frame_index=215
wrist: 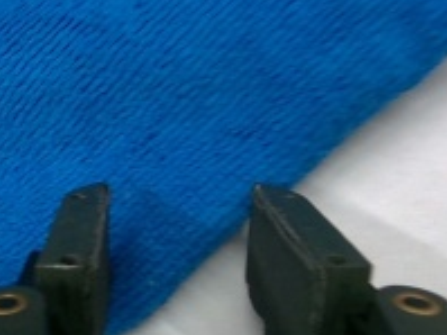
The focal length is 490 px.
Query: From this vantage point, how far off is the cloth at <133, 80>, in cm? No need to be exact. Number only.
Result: 12
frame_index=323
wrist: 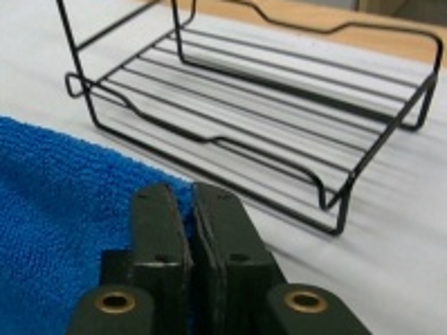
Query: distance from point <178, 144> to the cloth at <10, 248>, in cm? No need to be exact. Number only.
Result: 20
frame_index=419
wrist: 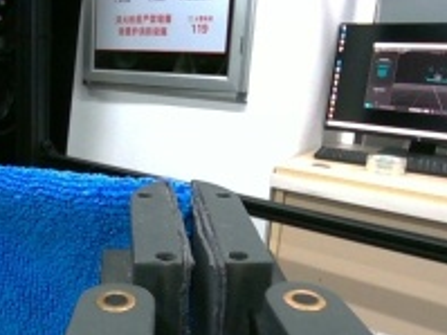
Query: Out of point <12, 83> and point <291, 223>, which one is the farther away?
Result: point <12, 83>
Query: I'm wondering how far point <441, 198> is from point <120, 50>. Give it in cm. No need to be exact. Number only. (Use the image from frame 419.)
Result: 106
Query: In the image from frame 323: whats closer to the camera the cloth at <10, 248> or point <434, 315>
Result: cloth at <10, 248>
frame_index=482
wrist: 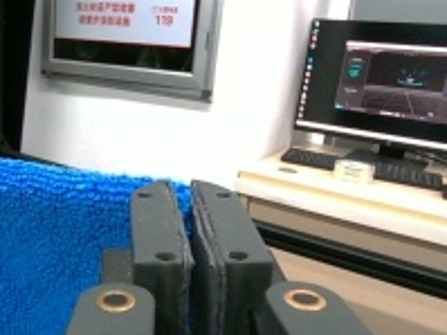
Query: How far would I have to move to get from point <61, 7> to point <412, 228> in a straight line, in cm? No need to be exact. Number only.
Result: 119
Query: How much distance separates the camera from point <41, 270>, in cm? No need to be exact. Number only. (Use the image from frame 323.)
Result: 16
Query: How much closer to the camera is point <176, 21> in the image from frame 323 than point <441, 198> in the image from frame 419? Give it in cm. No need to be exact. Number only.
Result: 91
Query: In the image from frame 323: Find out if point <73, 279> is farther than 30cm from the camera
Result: no
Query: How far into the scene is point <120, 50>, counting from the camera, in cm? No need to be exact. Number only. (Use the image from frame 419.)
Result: 165
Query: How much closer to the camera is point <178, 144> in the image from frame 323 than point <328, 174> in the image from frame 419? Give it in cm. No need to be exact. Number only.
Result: 109
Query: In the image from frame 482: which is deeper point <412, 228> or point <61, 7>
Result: point <61, 7>
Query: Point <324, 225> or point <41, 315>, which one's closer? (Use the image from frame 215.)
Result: point <41, 315>
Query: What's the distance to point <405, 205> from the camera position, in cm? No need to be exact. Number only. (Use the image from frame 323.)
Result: 30
